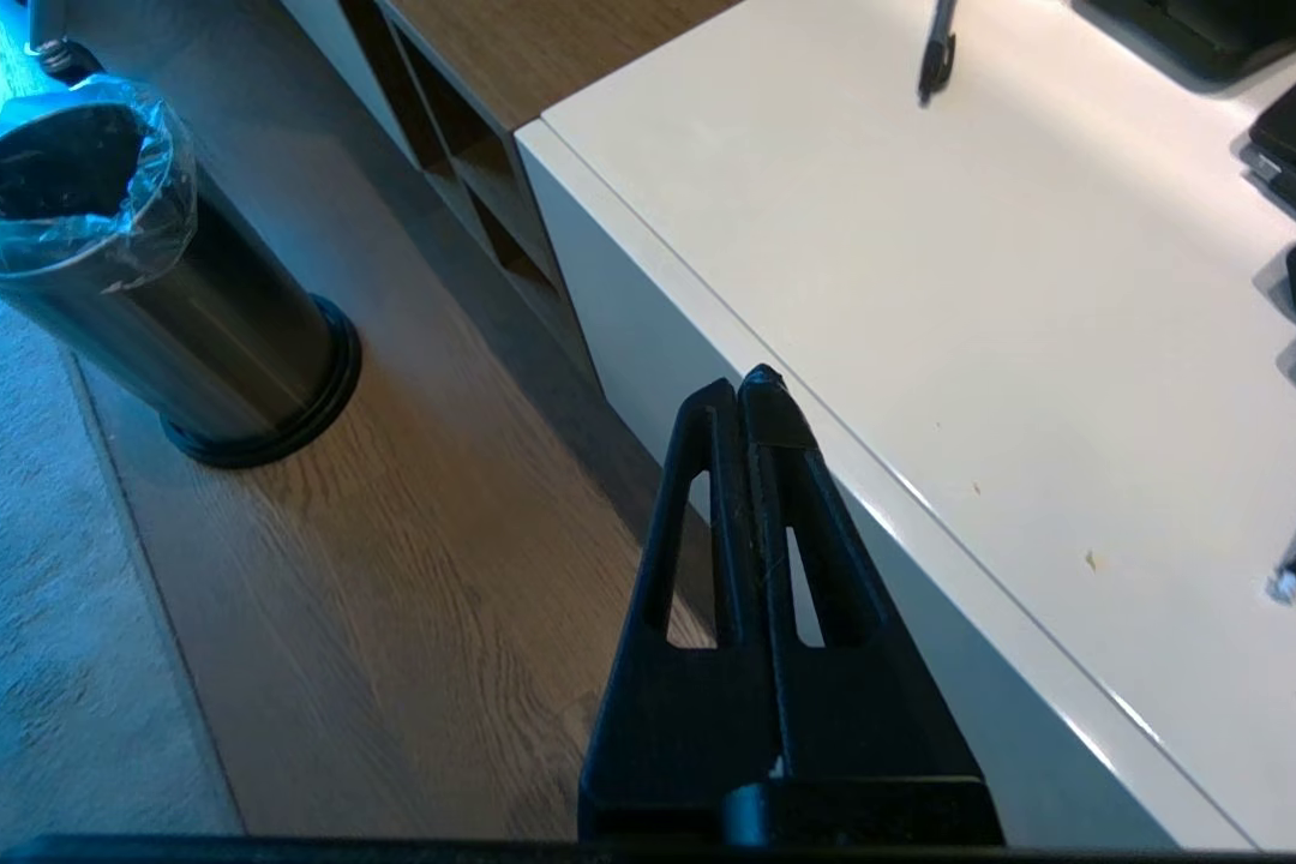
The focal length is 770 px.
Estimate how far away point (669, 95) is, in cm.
42.3
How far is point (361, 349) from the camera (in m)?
0.881
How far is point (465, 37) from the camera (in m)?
0.461
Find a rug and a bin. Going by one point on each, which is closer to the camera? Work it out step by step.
Rug: at (41, 652), depth ≈ 74.4 cm
Bin: at (89, 223), depth ≈ 58.2 cm
Depths: 58.2 < 74.4
Answer: bin
